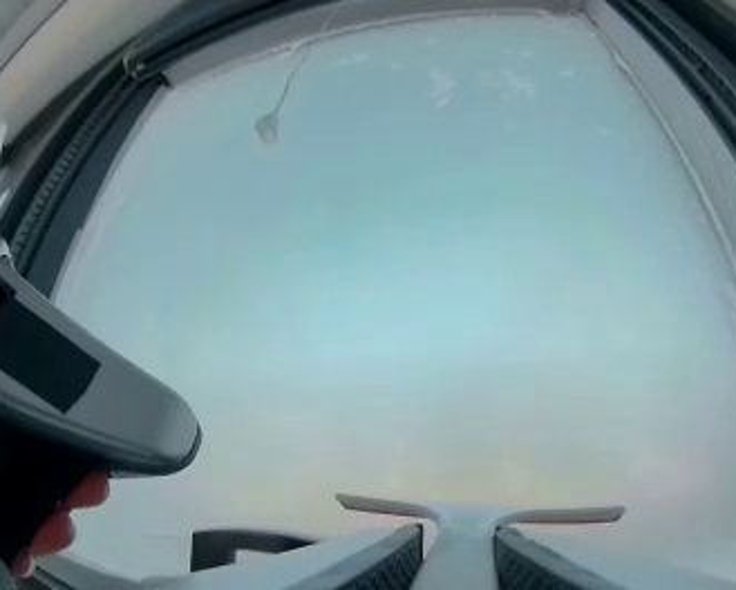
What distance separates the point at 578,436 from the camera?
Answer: Roughly 16.0 cm.
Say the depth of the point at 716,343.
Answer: Roughly 15.3 cm.
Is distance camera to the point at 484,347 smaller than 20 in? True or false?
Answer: True.
